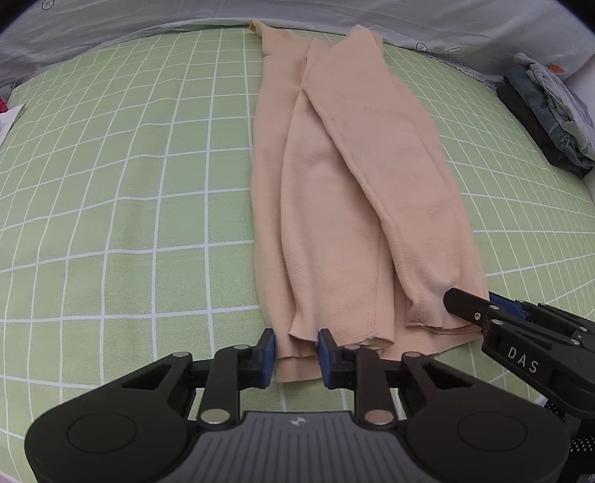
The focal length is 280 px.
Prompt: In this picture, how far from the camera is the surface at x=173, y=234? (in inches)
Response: 6.4 in from the camera.

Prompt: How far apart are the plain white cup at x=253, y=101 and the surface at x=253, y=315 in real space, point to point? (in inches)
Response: I can't answer that: there isn't a plain white cup in the photo.

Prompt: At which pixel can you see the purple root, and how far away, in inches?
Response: I can't tell, because I don't see any purple root.

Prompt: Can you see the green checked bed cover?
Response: yes

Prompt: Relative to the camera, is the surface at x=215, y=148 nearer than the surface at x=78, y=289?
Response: no

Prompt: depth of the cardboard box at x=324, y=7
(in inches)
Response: This photo doesn't show any cardboard box.

